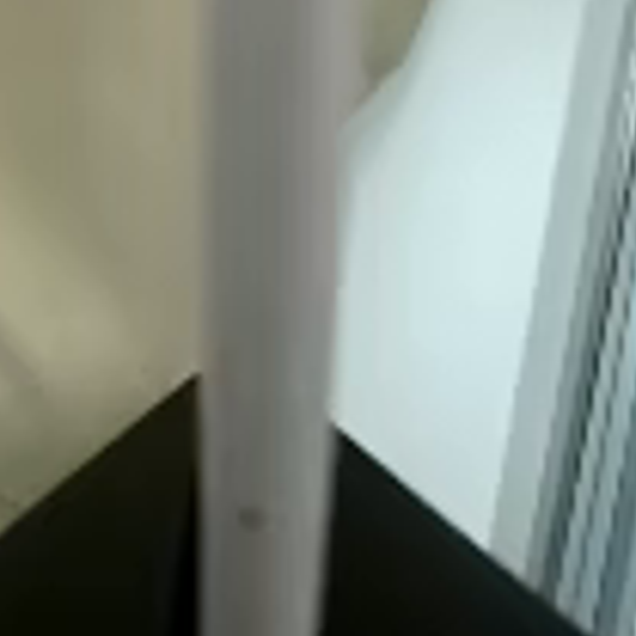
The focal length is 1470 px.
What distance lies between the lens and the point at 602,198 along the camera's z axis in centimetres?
34.3

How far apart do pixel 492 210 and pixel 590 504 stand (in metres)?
0.075

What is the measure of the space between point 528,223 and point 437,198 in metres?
0.025

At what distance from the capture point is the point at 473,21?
322mm

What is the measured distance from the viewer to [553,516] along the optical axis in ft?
1.151

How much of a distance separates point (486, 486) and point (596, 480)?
2.8 centimetres

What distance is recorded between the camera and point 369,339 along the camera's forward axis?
32.3 cm

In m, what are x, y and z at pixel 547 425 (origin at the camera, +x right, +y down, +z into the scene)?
(0.052, 0.024, 0.346)

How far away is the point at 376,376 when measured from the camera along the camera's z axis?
1.066 feet

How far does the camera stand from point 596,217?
1.125ft

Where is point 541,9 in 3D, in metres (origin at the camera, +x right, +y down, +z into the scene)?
(0.050, -0.069, 0.329)

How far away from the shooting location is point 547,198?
0.338 metres

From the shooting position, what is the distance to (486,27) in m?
0.323

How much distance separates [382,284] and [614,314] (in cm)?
6.0

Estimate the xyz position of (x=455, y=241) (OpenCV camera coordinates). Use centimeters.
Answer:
(3.0, -1.7, 32.9)

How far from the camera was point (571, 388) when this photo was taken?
34.7 cm

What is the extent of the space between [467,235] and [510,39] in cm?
4.4
